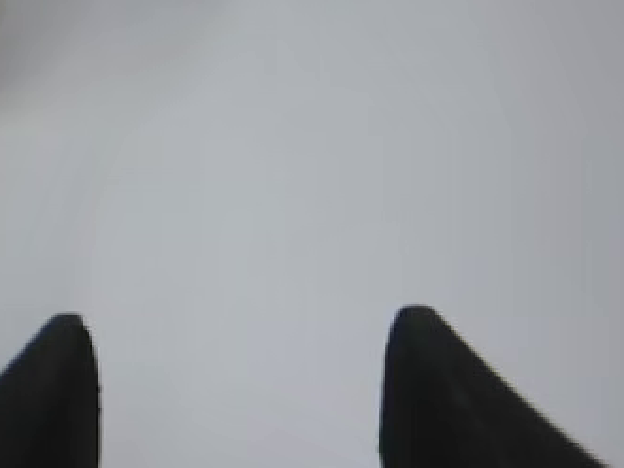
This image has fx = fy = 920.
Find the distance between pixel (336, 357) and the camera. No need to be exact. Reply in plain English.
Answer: 14 inches, roughly.
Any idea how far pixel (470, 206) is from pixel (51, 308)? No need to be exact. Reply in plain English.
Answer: About 7 inches.
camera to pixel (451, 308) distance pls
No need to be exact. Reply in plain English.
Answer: Roughly 14 inches from the viewpoint.
